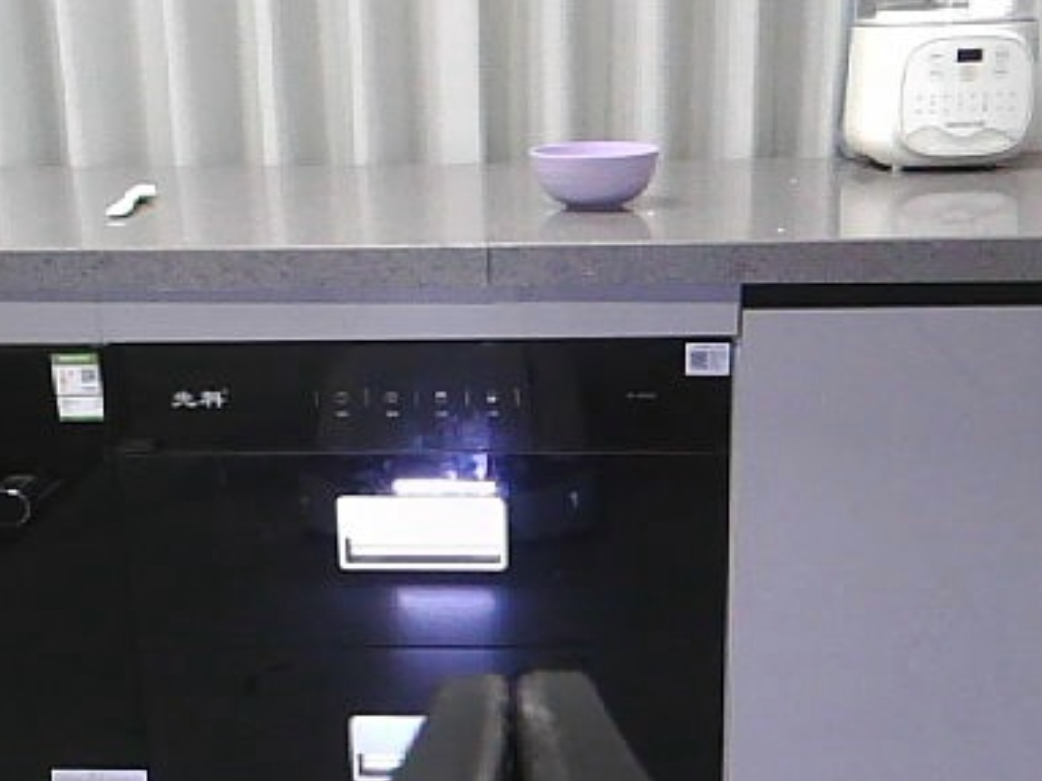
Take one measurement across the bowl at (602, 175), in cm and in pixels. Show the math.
True size ~ 11.4 cm
Edge pixels: (537, 175), (651, 175)
Apparent size = 651 - 537 = 114 px
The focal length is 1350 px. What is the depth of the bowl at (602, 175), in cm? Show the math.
Distance = focal length * true size / apparent size = 1350 * 11.4 / 114 = 135.0 cm
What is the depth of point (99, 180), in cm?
169.3
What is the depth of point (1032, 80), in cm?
154.6
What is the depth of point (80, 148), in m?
1.848
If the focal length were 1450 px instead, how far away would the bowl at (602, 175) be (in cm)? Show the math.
Distance = focal length * true size / apparent size = 1450 * 11.4 / 114 = 145.0 cm
